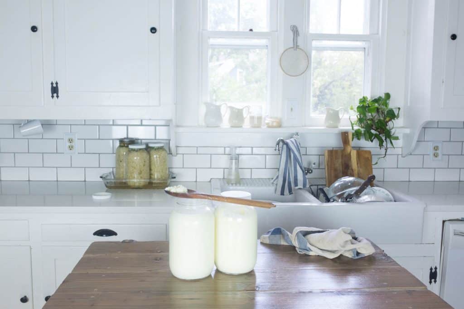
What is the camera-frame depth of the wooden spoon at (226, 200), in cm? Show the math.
Opposite edges: (164, 191), (275, 205)
Actual size parallel to the image plane ~ 31.5 cm
Size in the image = sqrt((275 - 164)**2 + (205 - 191)**2) = 112 px
Focal length ~ 450 px
Distance = focal length * actual size / size in the image = 450 * 31.5 / 112 = 126.6 cm
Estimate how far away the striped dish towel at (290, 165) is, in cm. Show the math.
Opposite edges: (280, 137), (291, 194)
Actual size parallel to the image plane ~ 34.6 cm
Size in the image = sqrt((291 - 280)**2 + (194 - 137)**2) = 58 px
Distance = focal length * actual size / size in the image = 450 * 34.6 / 58 = 268.4 cm
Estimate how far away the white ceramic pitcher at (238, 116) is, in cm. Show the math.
Opposite edges: (234, 106), (234, 127)
Actual size parallel to the image plane ~ 13.3 cm
Size in the image = 127 - 106 = 21 px
Distance = focal length * actual size / size in the image = 450 * 13.3 / 21 = 285.0 cm
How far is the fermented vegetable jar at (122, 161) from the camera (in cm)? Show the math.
Opposite edges: (131, 137), (116, 179)
Actual size parallel to the image plane ~ 26.1 cm
Size in the image = sqrt((131 - 116)**2 + (179 - 137)**2) = 45 px
Distance = focal length * actual size / size in the image = 450 * 26.1 / 45 = 261.0 cm
